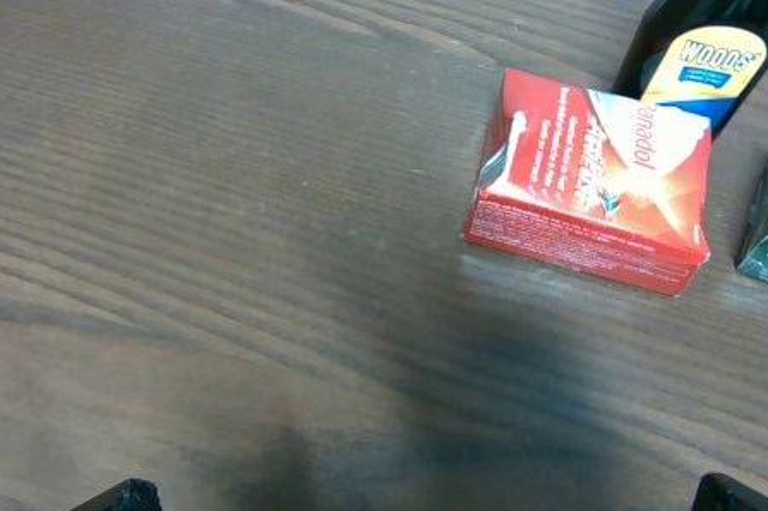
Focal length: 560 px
Operator: Swinging the camera right or left: which one points it more at the dark bottle at (x=708, y=42)?
Robot: right
Operator: If the centre marker had to be moved to sit on the dark bottle at (x=708, y=42), should the marker go left or right?
Robot: right
